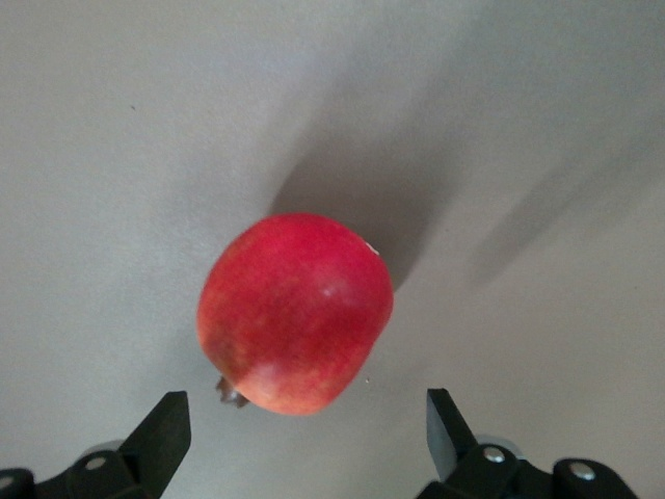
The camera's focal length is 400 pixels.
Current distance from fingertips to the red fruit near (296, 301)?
Around 51 mm, I'd say.
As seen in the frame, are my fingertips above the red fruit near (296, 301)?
No.
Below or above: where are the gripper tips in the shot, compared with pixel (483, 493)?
In the shot, the gripper tips are above pixel (483, 493).
